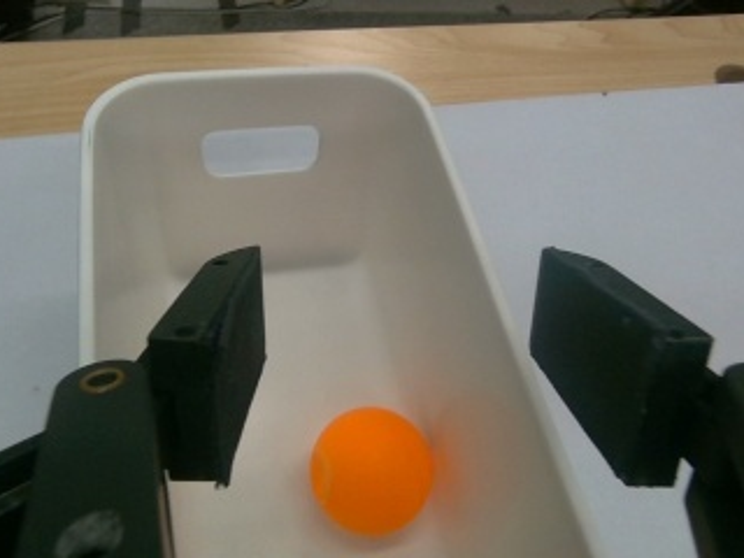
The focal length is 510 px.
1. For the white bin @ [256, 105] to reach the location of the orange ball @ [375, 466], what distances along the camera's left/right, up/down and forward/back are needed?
Right by 3.8 cm, down by 11.9 cm and forward by 0.8 cm.
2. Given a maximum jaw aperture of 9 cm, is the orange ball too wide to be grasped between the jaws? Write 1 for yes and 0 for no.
0
